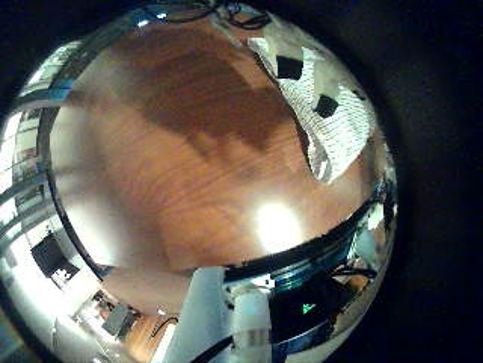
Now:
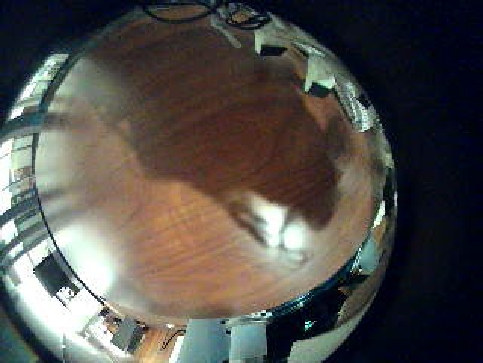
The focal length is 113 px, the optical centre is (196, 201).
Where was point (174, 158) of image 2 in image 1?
[227, 105]
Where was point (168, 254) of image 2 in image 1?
[211, 170]
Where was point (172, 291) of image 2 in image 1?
[202, 216]
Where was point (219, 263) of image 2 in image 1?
[248, 177]
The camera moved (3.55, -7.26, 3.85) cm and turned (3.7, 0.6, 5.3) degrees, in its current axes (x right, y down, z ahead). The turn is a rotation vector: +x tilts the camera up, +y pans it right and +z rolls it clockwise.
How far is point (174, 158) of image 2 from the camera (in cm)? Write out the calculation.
Same point in image 1: (227, 105)
Lens distortion: too large to triangulate
Estimated depth ≈ 6.3 cm
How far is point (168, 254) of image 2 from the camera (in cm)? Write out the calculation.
Same point in image 1: (211, 170)
Lens distortion: small
Corrected for the turn = (211, 170) rotated by (-3.7, -0.6, -5.3) degrees = (207, 177)
Disparity in y = 177 − 254 = -77 px
Pixels from centre = 177 − 201 = -24 px
Depth = (focal length × move down − pixels from centre × move ahead) / disparity = (113 × (-7.26) − (-24) × 3.85) / (-77) = (-820.38 − (-92.4)) / (-77) = -727.98 / (-77) = 9.5 cm
